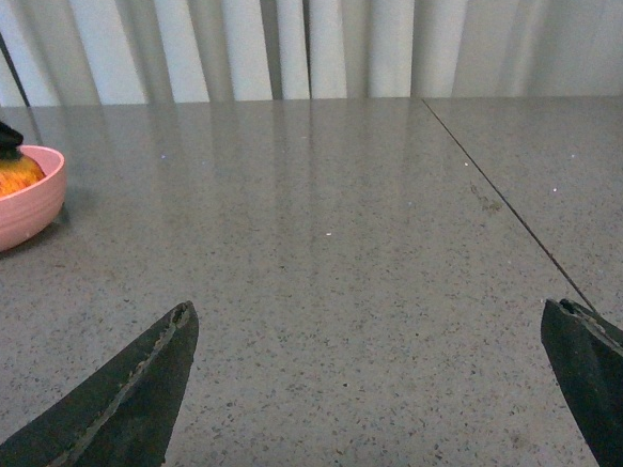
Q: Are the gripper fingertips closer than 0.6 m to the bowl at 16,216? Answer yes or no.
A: yes
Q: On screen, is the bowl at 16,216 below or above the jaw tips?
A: above
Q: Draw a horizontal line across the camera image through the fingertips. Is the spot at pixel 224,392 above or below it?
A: below
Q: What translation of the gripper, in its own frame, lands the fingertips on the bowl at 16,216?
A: 0.238 m left, 0.089 m down and 0.197 m forward
